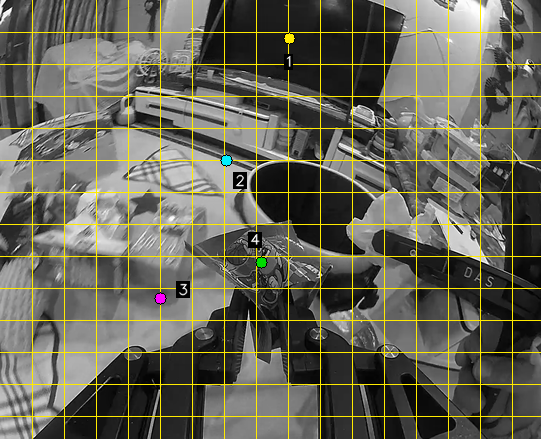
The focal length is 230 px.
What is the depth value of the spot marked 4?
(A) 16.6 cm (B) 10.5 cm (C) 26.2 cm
(B)

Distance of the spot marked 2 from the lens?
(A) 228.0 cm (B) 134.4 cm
(B)

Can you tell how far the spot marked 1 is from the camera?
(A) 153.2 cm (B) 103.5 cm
(B)

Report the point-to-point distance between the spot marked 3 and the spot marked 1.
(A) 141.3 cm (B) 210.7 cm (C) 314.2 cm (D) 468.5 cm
(A)

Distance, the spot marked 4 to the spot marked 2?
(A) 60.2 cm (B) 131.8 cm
(B)

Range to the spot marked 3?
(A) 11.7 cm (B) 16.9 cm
(B)

